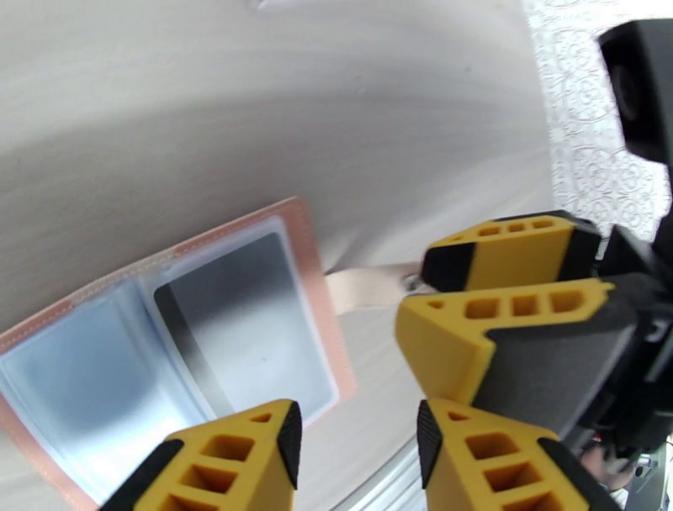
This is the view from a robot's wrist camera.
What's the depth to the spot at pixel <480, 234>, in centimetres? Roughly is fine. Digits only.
14
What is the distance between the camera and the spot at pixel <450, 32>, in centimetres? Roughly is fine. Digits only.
24
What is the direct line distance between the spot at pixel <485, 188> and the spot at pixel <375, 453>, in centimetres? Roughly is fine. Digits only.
24
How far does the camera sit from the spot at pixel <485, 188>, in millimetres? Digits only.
295
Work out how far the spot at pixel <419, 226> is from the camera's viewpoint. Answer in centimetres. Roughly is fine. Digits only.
22
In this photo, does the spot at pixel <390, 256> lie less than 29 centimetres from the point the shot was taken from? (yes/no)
Yes.
